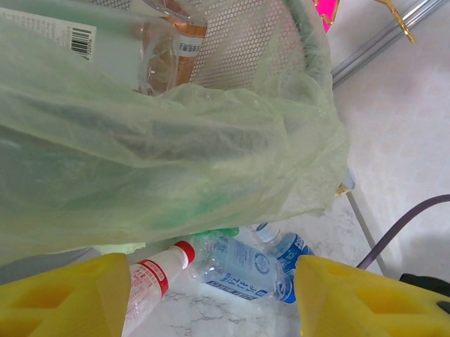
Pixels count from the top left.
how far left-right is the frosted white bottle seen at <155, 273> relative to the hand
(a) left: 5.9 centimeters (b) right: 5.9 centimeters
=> a
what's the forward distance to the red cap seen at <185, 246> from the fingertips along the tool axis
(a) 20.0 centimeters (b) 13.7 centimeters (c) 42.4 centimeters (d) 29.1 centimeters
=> a
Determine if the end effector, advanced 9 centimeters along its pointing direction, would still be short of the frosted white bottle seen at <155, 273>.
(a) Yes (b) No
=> a
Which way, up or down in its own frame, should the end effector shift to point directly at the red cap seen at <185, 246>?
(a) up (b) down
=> b
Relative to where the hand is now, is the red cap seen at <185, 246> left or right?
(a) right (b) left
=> b
